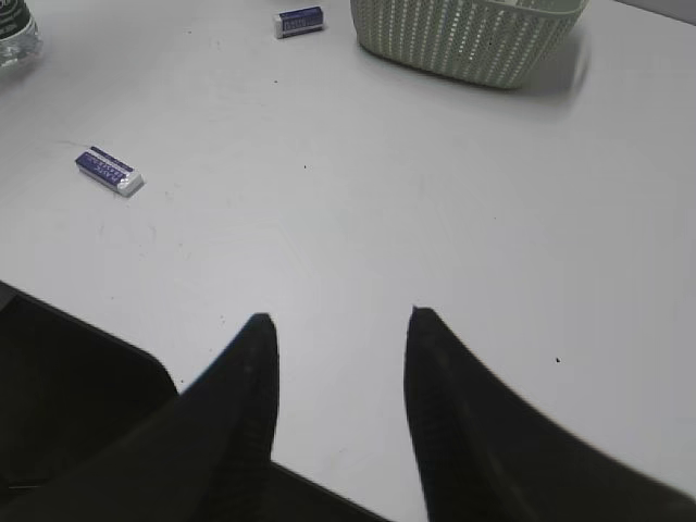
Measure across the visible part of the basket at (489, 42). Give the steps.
Physical size ≈ 17.6 cm
Opposite edges: (361, 44), (558, 44)
Size in pixels = 558 − 361 = 197 px
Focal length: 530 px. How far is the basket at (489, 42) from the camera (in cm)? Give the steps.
Distance from the camera = focal length × physical size / size in pixels = 530 × 17.6 / 197 = 47.4 cm
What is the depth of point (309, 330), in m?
0.36
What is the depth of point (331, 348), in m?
0.35
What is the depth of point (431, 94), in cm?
49.6
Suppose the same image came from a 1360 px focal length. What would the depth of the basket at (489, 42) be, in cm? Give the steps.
Distance from the camera = focal length × physical size / size in pixels = 1360 × 17.6 / 197 = 121.5 cm
